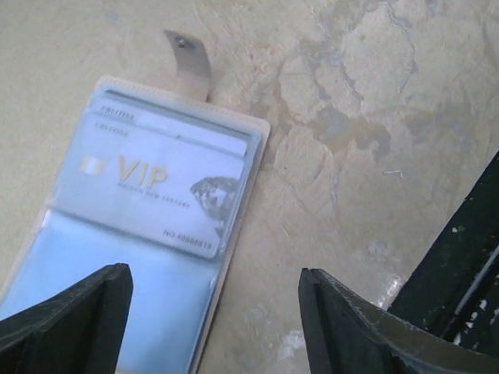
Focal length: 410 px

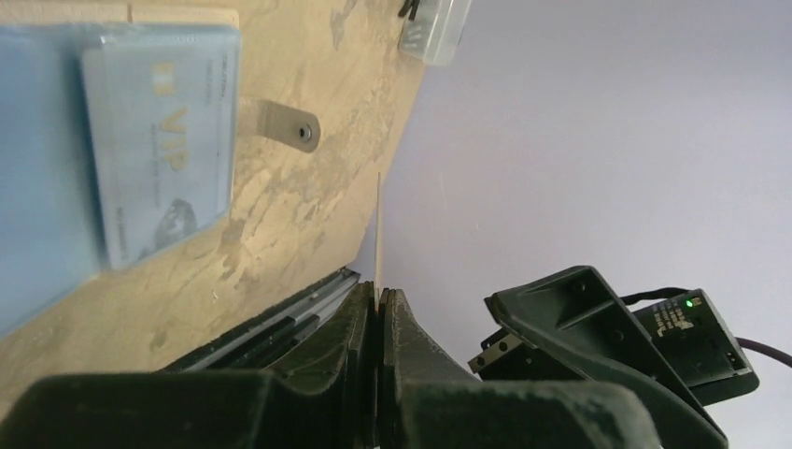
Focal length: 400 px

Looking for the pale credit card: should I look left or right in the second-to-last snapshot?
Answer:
left
